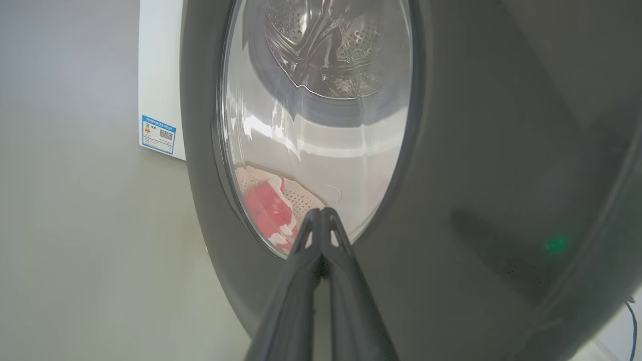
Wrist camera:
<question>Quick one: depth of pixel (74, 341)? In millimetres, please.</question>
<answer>It's roughly 419mm from the lens.</answer>
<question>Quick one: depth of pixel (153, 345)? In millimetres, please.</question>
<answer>It's roughly 472mm from the lens.</answer>
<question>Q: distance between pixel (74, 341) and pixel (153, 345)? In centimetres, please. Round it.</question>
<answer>Around 13cm, point to point.</answer>
